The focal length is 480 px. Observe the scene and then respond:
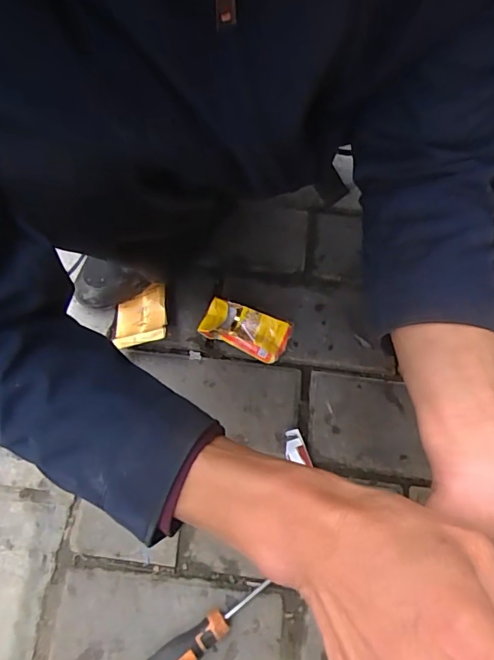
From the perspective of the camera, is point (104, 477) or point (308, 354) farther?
point (308, 354)

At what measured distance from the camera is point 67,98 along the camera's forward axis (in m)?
0.21

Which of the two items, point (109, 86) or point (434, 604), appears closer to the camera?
point (434, 604)

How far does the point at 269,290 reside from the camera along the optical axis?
66.7 centimetres

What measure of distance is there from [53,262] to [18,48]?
10.8 centimetres

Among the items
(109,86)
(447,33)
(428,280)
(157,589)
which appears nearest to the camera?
(109,86)

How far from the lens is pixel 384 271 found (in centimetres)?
34.0

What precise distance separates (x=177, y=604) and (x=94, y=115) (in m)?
0.48

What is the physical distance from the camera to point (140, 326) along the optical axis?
0.60 m

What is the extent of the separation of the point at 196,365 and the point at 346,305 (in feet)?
0.73

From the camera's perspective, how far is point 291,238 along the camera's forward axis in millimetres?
709

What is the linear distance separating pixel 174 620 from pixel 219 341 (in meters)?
0.32

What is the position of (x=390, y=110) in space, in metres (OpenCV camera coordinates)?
(0.097, -0.149, 0.324)

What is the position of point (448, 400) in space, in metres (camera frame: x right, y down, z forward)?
(0.117, 0.041, 0.278)

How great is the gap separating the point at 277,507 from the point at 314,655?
347 millimetres

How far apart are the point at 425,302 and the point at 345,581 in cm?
17.6

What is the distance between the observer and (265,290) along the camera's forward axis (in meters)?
0.67

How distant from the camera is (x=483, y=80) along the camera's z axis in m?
0.28

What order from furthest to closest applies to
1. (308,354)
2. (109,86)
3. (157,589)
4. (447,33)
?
(308,354)
(157,589)
(447,33)
(109,86)

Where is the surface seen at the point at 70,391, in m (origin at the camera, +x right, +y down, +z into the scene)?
(-0.099, 0.034, 0.270)

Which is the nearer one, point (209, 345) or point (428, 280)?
point (428, 280)

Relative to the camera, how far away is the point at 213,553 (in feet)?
1.69

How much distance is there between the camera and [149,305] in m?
0.64
